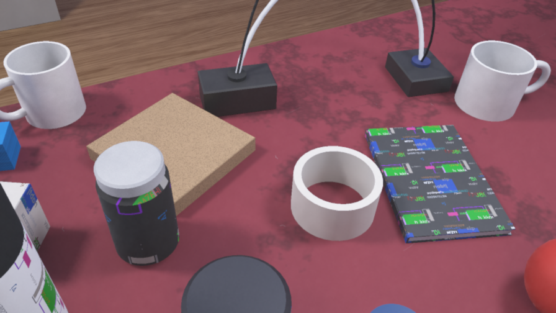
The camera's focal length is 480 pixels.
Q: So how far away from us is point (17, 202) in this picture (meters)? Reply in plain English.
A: Point (17, 202) has a depth from the camera of 0.427 meters.
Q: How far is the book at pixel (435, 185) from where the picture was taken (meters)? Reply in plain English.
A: From where the picture was taken, the book at pixel (435, 185) is about 0.539 meters away.
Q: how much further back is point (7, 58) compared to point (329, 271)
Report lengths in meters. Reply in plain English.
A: Seen from the camera, point (7, 58) lies further off than point (329, 271) by about 0.102 meters.
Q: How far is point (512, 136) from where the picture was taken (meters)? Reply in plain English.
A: Looking through the camera, point (512, 136) is about 0.623 meters away.
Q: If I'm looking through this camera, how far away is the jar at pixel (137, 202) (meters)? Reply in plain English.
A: In camera coordinates, the jar at pixel (137, 202) has a depth of 0.395 meters.
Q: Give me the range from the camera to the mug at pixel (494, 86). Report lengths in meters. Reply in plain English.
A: The z-distance from the camera to the mug at pixel (494, 86) is 0.611 meters.
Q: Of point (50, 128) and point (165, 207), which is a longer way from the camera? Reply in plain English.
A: Between point (50, 128) and point (165, 207), the one lying at greater depth is point (50, 128).
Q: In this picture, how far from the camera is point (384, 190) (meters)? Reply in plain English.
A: Along the camera's viewing axis, point (384, 190) is 0.544 meters out.
